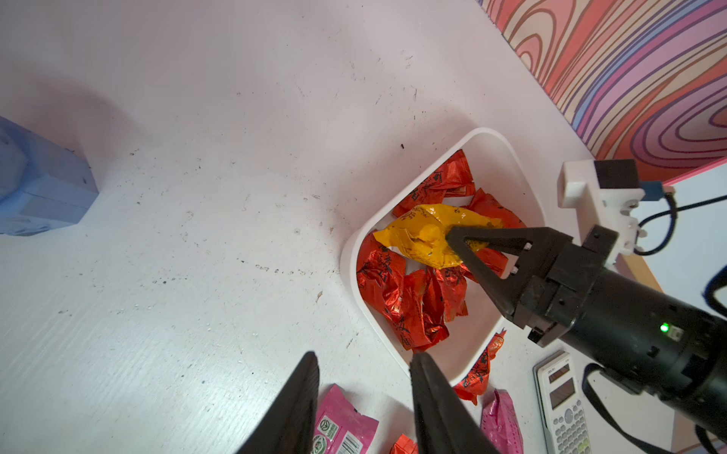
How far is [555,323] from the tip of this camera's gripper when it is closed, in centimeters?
14.6

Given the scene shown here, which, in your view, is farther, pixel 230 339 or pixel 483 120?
pixel 483 120

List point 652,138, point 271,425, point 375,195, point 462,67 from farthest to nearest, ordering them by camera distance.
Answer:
point 652,138 → point 462,67 → point 375,195 → point 271,425

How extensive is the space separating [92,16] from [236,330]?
263 mm

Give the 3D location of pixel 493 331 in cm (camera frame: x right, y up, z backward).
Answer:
(12.9, -10.1, -25.4)

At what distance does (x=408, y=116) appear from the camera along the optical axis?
317 millimetres

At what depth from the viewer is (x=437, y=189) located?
11.62 inches

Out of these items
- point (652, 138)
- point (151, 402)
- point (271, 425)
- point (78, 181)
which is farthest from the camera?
point (652, 138)

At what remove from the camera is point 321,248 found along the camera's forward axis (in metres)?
0.256

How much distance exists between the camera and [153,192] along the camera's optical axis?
0.205 metres

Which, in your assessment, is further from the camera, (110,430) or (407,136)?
(407,136)

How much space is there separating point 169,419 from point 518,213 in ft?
1.298

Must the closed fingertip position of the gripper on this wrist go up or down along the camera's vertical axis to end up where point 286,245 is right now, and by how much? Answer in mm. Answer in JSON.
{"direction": "up", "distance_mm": 31}

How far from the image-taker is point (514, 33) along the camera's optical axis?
424 millimetres

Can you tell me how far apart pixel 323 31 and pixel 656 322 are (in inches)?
14.24

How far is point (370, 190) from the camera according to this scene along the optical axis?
0.935 feet

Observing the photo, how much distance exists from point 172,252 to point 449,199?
0.293m

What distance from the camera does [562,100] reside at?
46.6cm

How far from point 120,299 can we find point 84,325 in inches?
0.95

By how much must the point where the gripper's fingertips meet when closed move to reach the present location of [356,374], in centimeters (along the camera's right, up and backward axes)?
(-0.7, -9.4, -16.4)

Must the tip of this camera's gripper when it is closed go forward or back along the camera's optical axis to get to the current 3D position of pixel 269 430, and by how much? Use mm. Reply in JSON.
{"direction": "back", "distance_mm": 35}

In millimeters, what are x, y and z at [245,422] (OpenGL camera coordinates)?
(-101, -159, -217)

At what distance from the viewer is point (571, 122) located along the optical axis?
0.487m

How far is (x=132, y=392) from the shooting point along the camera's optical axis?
0.189 metres

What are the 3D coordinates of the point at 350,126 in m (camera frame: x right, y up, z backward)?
(-0.015, 0.101, -0.282)

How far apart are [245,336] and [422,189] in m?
0.221

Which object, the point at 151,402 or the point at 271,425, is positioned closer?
the point at 271,425
